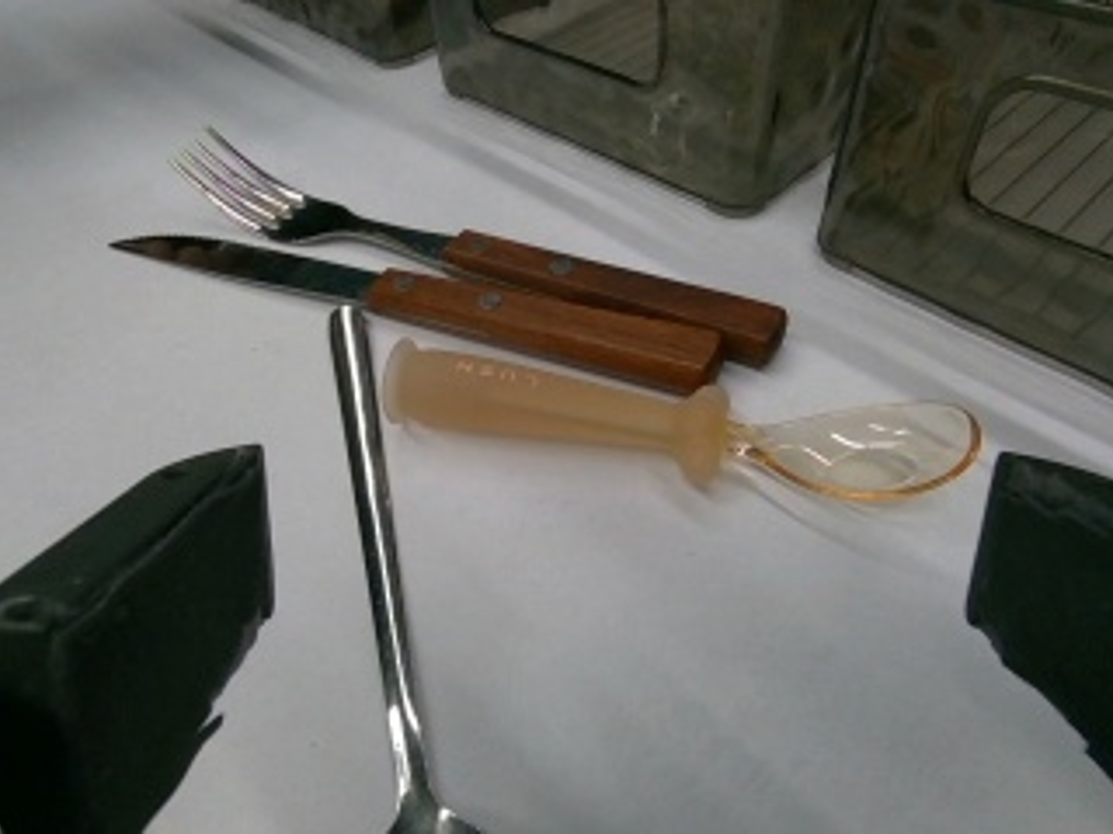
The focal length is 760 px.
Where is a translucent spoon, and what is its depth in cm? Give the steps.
Position in the image: (871, 453)
Endpoints: (382, 393), (970, 462)
Apparent span = √((970 - 382)² + (462 - 393)²) = 592 px
Real span ≈ 13.2 cm
Distance = focal length × real span / apparent span = 760 × 13.2 / 592 = 16.9 cm
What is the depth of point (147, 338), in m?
0.22
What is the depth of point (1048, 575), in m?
0.07
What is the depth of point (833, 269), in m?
0.21
